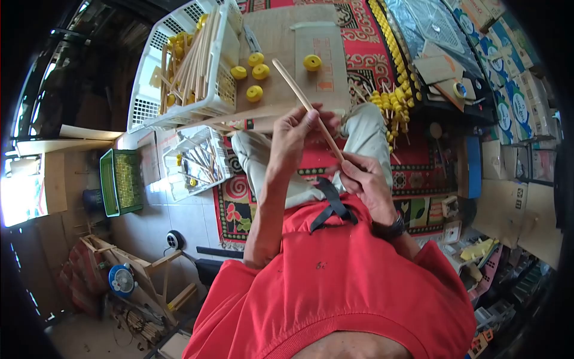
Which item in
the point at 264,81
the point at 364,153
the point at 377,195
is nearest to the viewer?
the point at 377,195

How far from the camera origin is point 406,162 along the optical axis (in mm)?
917

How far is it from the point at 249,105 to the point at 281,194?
29.5 cm

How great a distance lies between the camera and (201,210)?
49.02 inches

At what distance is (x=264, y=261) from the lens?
1.094 ft

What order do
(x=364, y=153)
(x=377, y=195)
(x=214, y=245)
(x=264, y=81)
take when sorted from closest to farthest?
1. (x=377, y=195)
2. (x=264, y=81)
3. (x=364, y=153)
4. (x=214, y=245)

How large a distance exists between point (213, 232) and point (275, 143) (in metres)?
1.134

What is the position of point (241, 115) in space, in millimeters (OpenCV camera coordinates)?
(-129, -197, 479)

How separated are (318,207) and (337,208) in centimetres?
7.1

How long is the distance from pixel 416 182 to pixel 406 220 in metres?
0.243

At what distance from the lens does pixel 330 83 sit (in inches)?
16.68

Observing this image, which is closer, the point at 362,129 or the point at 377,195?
the point at 377,195

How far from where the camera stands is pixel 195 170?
1.122 m

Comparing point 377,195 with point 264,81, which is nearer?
point 377,195

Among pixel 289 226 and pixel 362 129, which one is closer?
pixel 289 226

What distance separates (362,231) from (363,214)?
0.133 meters

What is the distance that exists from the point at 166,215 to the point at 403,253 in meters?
1.669

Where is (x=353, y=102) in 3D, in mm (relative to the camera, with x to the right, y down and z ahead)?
(390, -493, 954)

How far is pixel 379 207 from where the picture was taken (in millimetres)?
303

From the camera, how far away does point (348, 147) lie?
56.1 centimetres

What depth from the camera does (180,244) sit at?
128.5cm

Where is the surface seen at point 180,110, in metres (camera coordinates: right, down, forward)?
(-0.234, -0.165, 0.328)

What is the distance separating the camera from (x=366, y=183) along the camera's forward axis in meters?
0.291
